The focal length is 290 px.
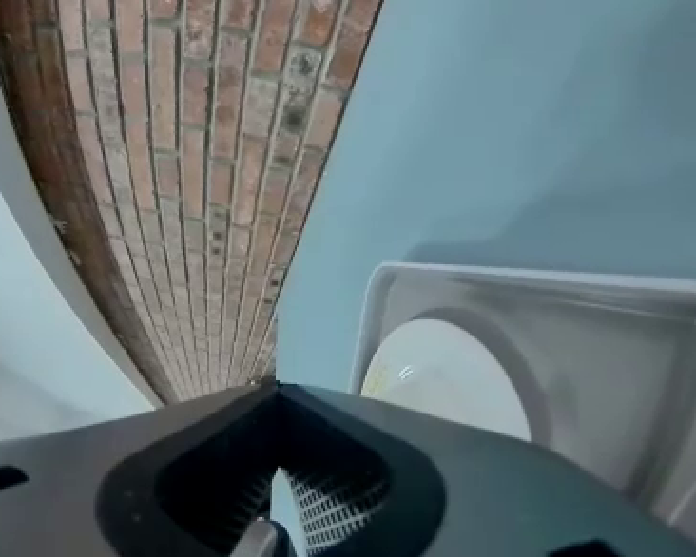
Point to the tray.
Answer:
(579, 295)

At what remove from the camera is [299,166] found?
0.555m

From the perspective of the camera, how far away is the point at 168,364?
145.8cm

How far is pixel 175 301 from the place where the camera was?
3.009 ft

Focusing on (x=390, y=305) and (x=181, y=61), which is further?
(x=181, y=61)

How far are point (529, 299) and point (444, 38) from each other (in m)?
0.238

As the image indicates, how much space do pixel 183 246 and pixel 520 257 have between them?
773 millimetres

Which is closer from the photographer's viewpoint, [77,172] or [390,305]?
[390,305]

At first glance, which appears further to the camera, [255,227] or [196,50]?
[255,227]

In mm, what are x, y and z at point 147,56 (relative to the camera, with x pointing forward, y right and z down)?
(319, -317, -374)

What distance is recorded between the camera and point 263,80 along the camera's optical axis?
0.405 meters

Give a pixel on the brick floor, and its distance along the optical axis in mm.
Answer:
(181,59), 342 mm

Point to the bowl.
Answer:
(438, 381)

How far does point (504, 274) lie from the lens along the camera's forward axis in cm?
12.4

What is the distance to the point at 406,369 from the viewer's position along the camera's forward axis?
0.192m

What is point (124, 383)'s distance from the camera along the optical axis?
1.343m

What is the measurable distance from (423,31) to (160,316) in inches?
47.49

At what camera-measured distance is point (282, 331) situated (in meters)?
0.776

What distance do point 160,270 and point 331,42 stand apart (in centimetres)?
78.0

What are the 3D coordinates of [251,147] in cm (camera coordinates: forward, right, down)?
(50.2, -18.0, -25.7)
